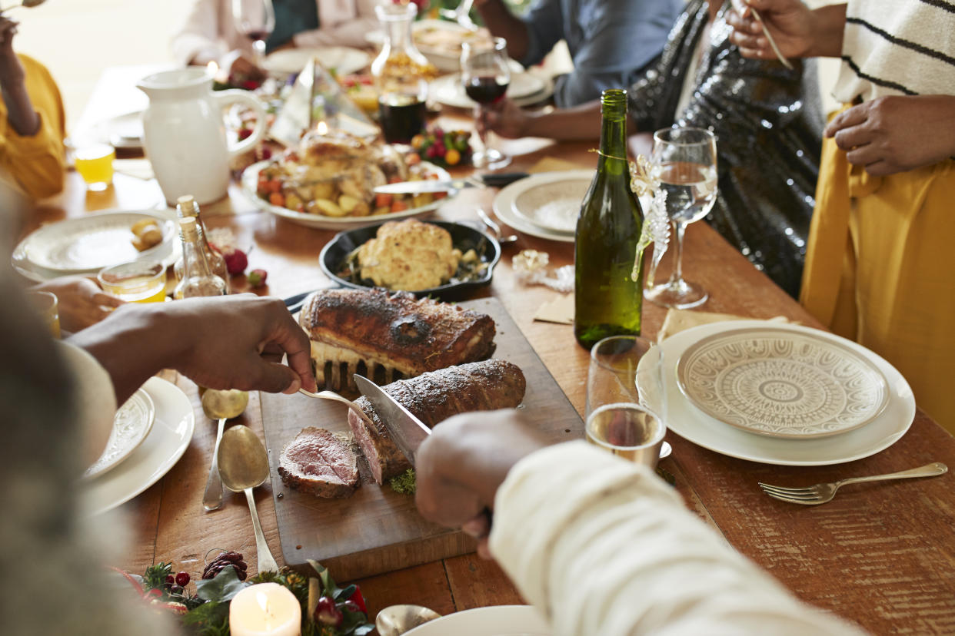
Q1. The green wine bottle near (608, 237) — how wide is it in reality (mm)? No need to be exact. Reply in plain English.
A1. Just about 71 millimetres.

Q2. If you measured the green wine bottle near (608, 237) with a tape, what would you get along its longest side (mm)? No need to be exact. Reply in plain English.
A2. I'd say 287 millimetres.

Q3. how far the silver fork near (831, 488) from the stemmed wine glass near (683, 200)
I need it in mm. No need to be exact. Reply in plain English.
A3. Estimated: 449 millimetres.

Q4. How far apart are the decorative patterned plate near (781, 382) and the green wine bottle near (608, 237) in real space, point to point (mm)? No need to be exact. Reply in plain English.
A4. 252 millimetres

Q5. Estimate the physical length of the white dinner plate near (782, 446) from the picture. I need it in mm. No need to be exact. Reply in plain English.
A5. Looks like 240 millimetres.

